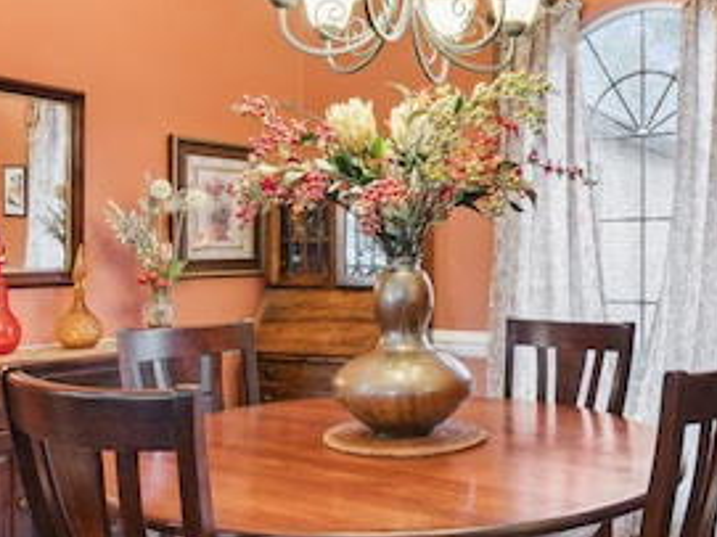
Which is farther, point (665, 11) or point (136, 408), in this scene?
point (665, 11)

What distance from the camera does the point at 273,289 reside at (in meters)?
4.54

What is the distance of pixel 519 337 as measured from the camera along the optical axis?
2.72m

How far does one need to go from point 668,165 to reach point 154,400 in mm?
2807

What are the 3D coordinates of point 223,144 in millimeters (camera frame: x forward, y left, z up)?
(4304, 626, 606)

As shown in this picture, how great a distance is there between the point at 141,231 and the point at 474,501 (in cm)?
254

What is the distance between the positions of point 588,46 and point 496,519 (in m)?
2.82

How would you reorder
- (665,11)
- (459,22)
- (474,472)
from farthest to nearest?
(665,11) → (459,22) → (474,472)

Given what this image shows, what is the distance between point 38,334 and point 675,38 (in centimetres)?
288

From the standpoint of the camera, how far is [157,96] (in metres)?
4.04

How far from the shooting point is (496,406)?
2.50 metres

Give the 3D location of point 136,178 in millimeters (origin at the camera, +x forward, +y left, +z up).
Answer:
(3963, 945, 395)

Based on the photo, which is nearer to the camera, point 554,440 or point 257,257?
point 554,440

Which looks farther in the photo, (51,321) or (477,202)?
(51,321)

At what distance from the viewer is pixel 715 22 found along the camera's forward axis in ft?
10.2

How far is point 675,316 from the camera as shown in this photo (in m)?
3.20

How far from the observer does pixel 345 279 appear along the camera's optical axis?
4.34 metres

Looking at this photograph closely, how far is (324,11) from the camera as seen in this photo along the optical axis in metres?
2.45

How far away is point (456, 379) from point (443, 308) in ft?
7.27

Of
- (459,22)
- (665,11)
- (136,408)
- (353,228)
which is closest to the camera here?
(136,408)

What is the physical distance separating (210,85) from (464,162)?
2.63 m

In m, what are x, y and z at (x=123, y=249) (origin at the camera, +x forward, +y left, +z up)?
(3.91, 0.99, 0.08)

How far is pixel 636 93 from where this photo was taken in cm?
356
